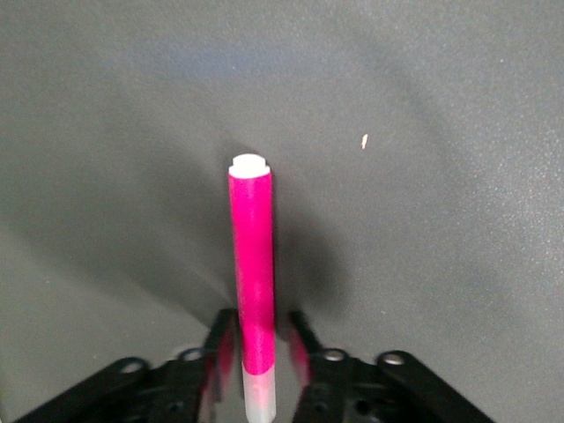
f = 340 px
is pixel (x=209, y=357) nearer to camera compared to pixel (x=100, y=364)
Answer yes or no.
yes
Less than 8.3 cm between the lens and the pink marker seen at (x=251, y=265)? Answer yes or no.
no
I want to know how far pixel (x=172, y=284) is from the camera. Report lengths in centimetres.
15.8 cm
Range to pixel (x=25, y=124)? Report lengths in centimetres.
13.9 cm
Camera distance of pixel (x=318, y=262)? Report lengths in centimetres.
14.3 cm
